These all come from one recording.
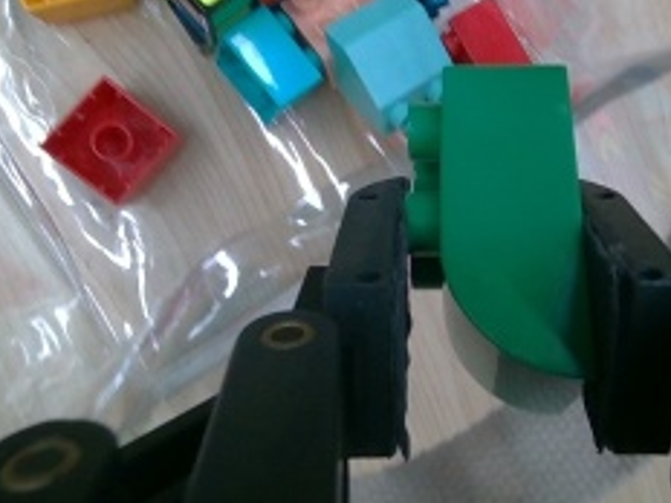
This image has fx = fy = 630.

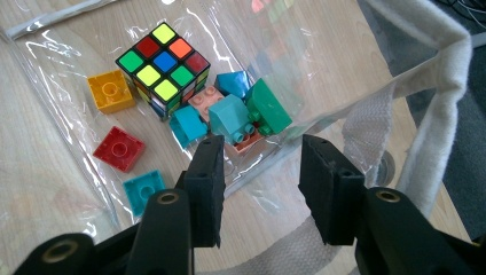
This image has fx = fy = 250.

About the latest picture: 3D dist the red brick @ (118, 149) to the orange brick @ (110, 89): 2.3 inches
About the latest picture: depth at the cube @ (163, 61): 8.2 inches
